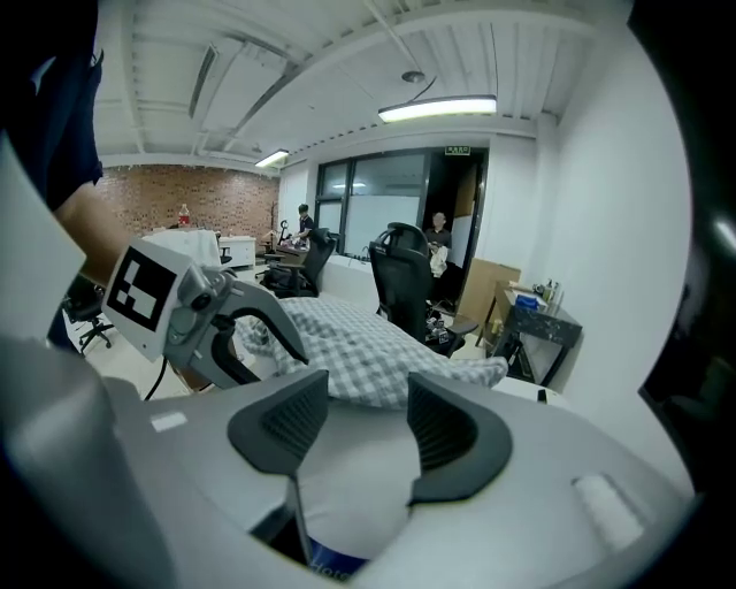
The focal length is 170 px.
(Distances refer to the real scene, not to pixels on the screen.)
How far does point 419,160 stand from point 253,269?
13.492ft

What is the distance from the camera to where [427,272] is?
651 mm

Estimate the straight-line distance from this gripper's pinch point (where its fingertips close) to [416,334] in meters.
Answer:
0.794

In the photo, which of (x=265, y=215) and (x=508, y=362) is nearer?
(x=508, y=362)

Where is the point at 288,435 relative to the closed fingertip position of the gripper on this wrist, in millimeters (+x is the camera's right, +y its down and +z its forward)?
(-28, 11, -49)

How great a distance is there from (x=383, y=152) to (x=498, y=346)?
334.5 centimetres

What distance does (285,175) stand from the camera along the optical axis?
380.7 centimetres

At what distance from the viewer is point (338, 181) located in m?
3.392

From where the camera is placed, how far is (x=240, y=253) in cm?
339.4

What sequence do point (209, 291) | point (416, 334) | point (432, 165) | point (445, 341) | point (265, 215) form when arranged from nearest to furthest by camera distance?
point (209, 291), point (416, 334), point (445, 341), point (432, 165), point (265, 215)

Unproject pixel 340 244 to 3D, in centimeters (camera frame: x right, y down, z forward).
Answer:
(-60.8, -93.6, 359.8)

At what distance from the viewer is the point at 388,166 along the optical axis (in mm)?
2750

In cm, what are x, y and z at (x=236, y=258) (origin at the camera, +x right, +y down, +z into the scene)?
(-300.3, -68.0, 332.4)

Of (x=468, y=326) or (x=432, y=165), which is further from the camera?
(x=432, y=165)

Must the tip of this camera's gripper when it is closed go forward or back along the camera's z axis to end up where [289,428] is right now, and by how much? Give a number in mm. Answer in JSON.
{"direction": "back", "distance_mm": 48}

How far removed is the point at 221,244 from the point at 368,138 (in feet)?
11.624

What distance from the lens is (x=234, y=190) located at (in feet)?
10.231

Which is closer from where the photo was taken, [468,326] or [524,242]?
[468,326]

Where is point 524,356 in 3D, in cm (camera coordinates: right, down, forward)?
(132.9, 57.9, 113.5)

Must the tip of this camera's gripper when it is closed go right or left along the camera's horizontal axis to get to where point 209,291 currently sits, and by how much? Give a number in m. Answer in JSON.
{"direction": "left", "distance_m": 0.127}

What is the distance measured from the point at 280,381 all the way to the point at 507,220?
2.503 metres

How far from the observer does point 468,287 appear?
2.123m

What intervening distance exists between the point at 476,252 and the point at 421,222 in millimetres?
1010

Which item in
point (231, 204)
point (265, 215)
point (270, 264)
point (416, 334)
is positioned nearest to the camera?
point (416, 334)

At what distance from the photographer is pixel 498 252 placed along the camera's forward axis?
183.6cm

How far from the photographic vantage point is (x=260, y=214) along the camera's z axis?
3.849 m

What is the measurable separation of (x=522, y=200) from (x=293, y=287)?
2.703m
